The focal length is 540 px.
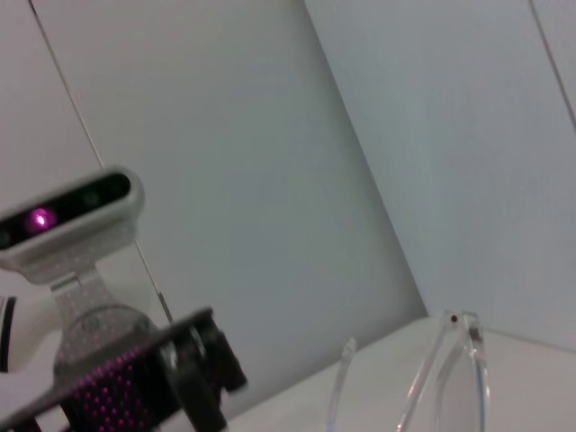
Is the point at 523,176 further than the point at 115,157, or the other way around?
the point at 115,157

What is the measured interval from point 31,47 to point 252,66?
0.901ft

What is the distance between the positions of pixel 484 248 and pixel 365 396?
227mm

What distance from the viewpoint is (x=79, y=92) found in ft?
2.23

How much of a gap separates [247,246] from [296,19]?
329 millimetres

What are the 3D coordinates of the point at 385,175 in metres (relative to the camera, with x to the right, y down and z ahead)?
(0.132, -0.060, 0.784)

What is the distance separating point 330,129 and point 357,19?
0.16 meters

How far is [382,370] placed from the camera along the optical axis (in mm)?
707

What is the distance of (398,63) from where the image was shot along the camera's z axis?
66.7 cm

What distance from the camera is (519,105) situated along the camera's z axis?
531 mm

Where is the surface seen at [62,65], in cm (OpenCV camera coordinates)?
(-28.3, -18.6, 67.3)

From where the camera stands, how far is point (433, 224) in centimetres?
73.2

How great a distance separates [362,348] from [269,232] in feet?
0.73

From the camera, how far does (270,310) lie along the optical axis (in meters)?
0.76

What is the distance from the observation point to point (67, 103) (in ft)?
2.21

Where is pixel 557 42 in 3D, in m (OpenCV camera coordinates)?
(0.228, -0.151, 0.477)

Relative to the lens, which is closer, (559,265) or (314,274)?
(559,265)

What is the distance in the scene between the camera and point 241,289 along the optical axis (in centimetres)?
74.6

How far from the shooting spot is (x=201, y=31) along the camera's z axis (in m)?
0.73

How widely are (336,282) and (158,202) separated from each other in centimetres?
27.6
